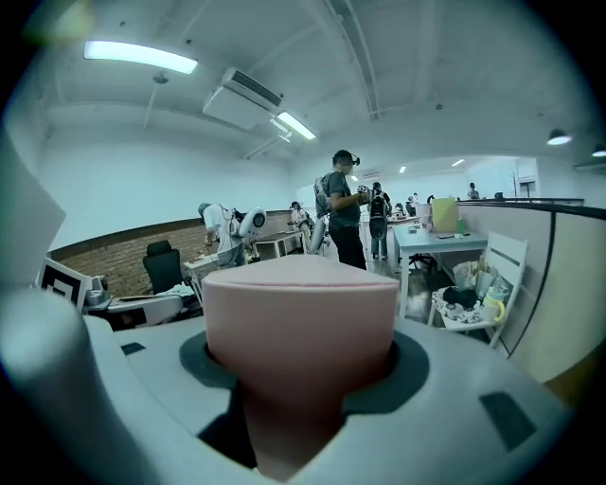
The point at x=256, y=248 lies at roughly 323 centimetres from the camera.
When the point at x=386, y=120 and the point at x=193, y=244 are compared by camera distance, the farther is the point at x=386, y=120.
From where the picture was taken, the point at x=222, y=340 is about 6 centimetres away.
